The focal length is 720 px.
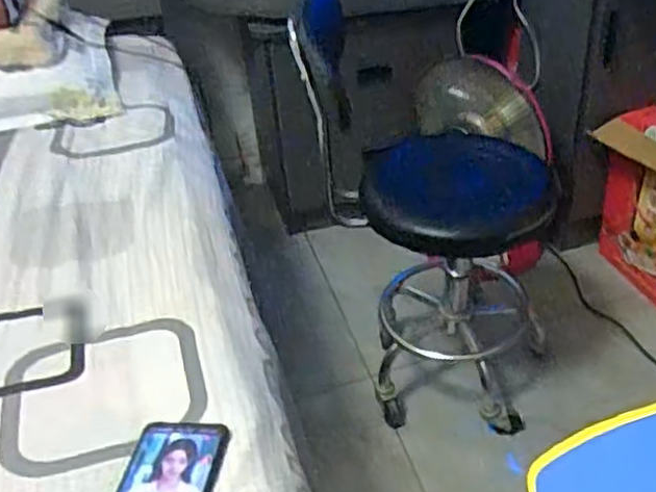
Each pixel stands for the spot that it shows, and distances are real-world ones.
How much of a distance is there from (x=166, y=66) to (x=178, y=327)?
2.841ft

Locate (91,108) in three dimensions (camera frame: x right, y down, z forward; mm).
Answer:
(-411, -247, 1381)

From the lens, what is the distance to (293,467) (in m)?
0.75

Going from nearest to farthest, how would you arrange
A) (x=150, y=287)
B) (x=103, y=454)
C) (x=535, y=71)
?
(x=103, y=454) < (x=150, y=287) < (x=535, y=71)

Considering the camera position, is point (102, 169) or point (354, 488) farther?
point (354, 488)

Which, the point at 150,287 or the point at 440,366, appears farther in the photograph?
the point at 440,366

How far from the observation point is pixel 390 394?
1360 millimetres

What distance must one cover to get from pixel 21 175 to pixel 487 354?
79.7 cm

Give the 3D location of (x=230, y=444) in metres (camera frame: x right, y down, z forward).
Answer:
(-0.086, 0.186, 0.712)

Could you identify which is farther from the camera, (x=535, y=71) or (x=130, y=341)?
(x=535, y=71)

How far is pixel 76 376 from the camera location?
828 millimetres

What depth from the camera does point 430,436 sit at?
4.431 feet

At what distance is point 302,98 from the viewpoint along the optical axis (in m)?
1.99

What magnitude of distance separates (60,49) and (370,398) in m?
0.85

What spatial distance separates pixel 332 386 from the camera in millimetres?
1422

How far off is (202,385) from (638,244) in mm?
1091

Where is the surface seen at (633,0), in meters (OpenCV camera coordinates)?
(0.655, -0.530, 1.445)

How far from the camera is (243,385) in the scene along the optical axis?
31.46 inches

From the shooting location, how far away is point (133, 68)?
1527 mm

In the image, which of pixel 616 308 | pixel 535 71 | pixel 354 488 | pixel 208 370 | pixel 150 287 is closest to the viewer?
pixel 208 370

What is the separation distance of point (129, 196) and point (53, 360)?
0.36 metres

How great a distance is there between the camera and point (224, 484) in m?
0.68

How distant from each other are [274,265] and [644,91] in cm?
98.8
